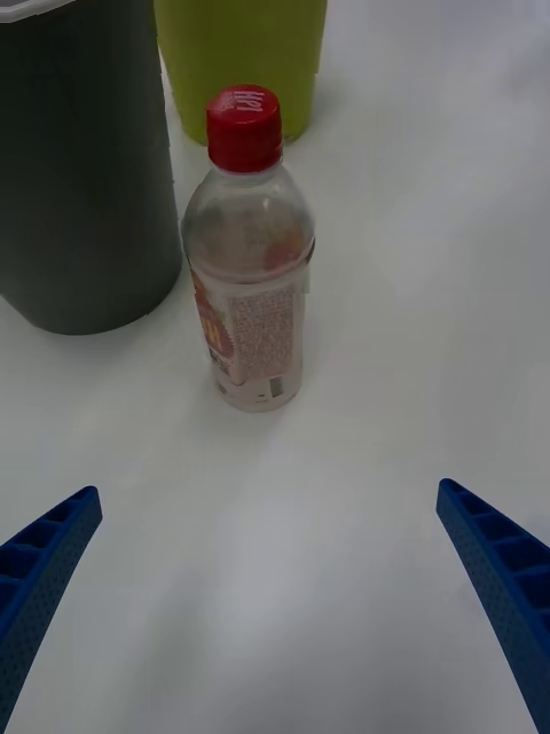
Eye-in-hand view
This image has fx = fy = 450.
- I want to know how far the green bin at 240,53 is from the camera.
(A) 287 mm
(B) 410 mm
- (B)
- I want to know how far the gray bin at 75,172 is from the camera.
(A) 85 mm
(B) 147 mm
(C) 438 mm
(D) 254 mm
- (D)
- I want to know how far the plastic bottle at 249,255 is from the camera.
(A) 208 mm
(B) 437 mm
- (A)
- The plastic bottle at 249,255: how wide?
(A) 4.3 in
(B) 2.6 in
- (B)
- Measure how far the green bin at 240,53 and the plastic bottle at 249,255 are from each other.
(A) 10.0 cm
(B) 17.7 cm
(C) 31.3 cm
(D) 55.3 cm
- (C)
